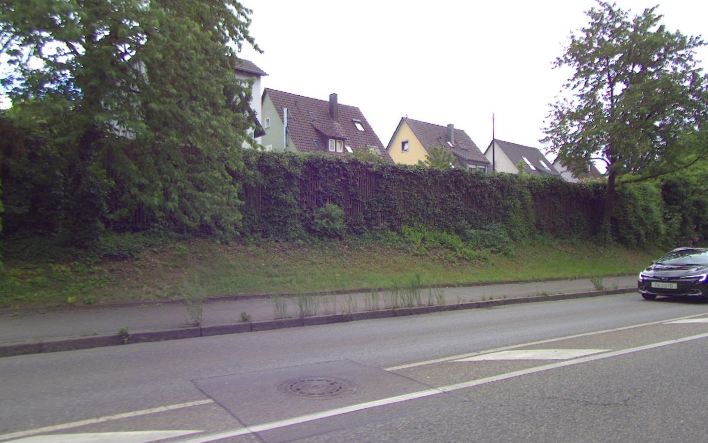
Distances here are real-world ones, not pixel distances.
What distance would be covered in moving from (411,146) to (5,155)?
145 ft

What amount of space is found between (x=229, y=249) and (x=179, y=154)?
150 inches

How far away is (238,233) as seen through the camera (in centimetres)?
1501

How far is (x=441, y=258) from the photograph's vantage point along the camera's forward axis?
17738 millimetres

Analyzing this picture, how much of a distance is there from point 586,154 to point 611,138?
2227mm

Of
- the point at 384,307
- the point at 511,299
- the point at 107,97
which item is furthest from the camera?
the point at 511,299

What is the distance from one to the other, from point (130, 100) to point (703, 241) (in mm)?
35578

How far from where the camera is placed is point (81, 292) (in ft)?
30.0

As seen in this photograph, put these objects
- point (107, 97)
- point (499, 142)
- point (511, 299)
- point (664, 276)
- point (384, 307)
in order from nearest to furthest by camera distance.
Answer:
point (107, 97) < point (384, 307) < point (511, 299) < point (664, 276) < point (499, 142)

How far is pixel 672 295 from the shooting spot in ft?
45.8

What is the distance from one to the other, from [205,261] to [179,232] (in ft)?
5.95

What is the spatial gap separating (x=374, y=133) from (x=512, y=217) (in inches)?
952

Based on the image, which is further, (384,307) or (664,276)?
(664,276)

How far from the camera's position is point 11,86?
28.2 feet

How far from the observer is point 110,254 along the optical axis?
37.0 feet

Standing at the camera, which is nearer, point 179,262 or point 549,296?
point 179,262

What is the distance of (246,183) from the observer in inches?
615

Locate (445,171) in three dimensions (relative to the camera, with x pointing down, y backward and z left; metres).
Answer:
(-2.02, -21.14, -3.87)

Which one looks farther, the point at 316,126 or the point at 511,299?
the point at 316,126

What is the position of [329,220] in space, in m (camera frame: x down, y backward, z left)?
(-0.05, -16.39, 0.87)

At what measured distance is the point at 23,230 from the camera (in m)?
10.7

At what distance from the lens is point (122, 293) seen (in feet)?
31.2

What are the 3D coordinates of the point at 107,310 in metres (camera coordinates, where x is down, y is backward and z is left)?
(1.54, -8.32, 4.45)
